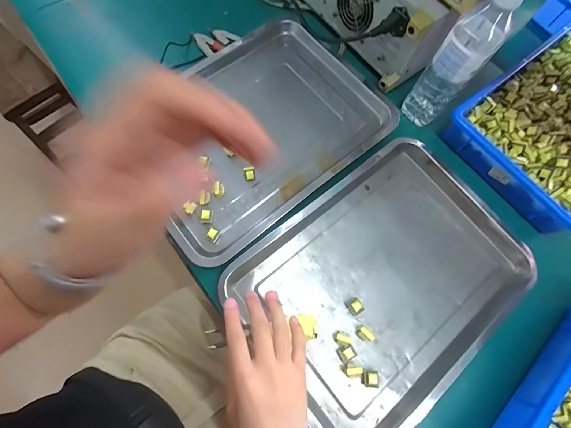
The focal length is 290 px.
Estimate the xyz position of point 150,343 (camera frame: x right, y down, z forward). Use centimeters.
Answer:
(-21.7, 20.8, 46.4)

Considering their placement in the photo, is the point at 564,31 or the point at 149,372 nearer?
the point at 149,372

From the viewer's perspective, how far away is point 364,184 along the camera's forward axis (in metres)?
0.450

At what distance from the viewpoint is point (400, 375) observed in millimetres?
371

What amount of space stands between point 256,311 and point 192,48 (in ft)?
1.548

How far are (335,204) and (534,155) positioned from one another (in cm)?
31.2

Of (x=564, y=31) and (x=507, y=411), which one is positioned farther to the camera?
(x=564, y=31)

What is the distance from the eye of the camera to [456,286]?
0.414 metres

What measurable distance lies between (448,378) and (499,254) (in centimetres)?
19.7

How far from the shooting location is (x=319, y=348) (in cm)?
37.6

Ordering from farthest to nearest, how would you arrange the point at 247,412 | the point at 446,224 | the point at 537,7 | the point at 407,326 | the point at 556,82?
the point at 537,7, the point at 556,82, the point at 446,224, the point at 407,326, the point at 247,412

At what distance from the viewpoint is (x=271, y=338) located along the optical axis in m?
0.297

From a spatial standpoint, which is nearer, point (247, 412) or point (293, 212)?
point (247, 412)

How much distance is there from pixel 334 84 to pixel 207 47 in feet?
0.762

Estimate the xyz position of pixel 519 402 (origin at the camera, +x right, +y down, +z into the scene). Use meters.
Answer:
(0.283, 0.229, 0.349)

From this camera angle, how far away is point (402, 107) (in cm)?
49.7

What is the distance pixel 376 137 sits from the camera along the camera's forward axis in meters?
0.453

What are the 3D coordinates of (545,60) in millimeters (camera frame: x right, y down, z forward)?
(444, -262, 494)

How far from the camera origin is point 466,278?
0.418 metres

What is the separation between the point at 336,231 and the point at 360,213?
49mm

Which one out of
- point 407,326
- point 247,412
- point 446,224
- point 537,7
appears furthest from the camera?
point 537,7

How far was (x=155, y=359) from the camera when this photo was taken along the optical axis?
44.5 cm

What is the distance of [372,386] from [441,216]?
0.261 meters
